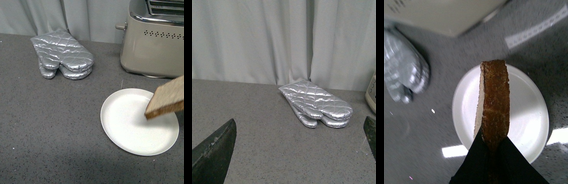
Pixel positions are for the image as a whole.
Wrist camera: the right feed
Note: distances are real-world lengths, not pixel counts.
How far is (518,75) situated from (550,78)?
1.78 inches

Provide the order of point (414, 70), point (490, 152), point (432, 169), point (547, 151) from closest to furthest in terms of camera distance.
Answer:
point (490, 152) < point (547, 151) < point (414, 70) < point (432, 169)

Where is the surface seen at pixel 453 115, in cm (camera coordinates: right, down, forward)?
(-4.8, 5.1, 32.2)

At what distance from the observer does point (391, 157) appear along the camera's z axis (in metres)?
0.57

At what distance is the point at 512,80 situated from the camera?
252 millimetres

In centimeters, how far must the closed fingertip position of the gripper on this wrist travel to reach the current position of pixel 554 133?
17.0

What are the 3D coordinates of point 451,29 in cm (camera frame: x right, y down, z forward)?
(-4.3, -11.1, 26.7)

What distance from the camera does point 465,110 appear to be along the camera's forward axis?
322 mm

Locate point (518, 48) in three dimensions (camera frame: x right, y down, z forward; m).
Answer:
(0.069, -0.070, 0.250)

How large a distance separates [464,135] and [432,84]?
0.16 m

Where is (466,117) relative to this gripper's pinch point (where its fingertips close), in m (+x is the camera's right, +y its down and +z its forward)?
(-0.026, 0.030, 0.222)

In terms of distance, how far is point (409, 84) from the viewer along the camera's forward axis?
0.37 meters

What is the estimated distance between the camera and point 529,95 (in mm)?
240

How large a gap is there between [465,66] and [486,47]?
2.41 inches

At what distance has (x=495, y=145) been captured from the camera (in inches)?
3.06

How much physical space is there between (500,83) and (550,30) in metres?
0.18

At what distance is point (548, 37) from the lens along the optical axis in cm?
22.2

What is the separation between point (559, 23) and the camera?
8.36 inches

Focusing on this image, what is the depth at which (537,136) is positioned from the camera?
0.761 feet

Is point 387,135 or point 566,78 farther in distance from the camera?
point 387,135

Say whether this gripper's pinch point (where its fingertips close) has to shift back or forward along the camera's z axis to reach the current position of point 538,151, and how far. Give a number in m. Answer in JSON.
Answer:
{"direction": "forward", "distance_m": 0.124}

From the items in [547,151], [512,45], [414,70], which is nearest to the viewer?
[547,151]

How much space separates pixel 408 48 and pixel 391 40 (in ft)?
0.33

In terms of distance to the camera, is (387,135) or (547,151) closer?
(547,151)

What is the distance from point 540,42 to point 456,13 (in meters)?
0.13

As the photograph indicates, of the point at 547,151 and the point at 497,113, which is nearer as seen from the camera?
the point at 497,113

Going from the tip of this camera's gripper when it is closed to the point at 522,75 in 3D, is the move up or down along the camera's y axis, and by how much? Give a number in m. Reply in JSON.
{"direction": "up", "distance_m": 0.049}
